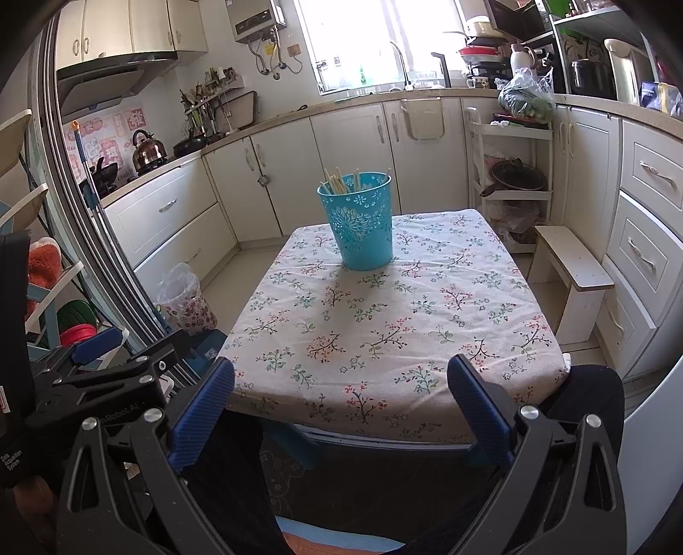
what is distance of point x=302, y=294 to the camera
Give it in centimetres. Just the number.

47.7

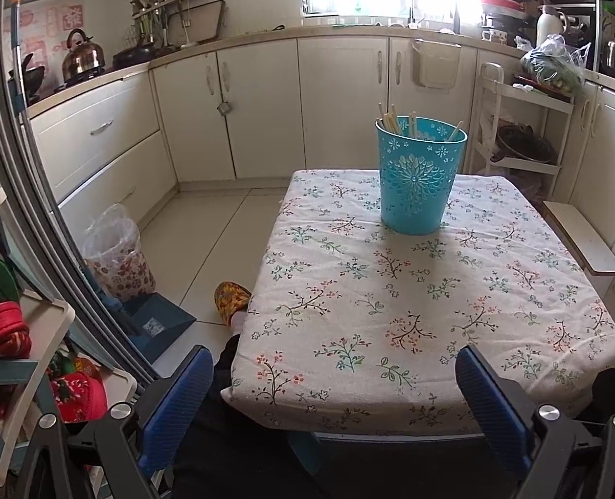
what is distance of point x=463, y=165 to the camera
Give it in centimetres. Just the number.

121.7

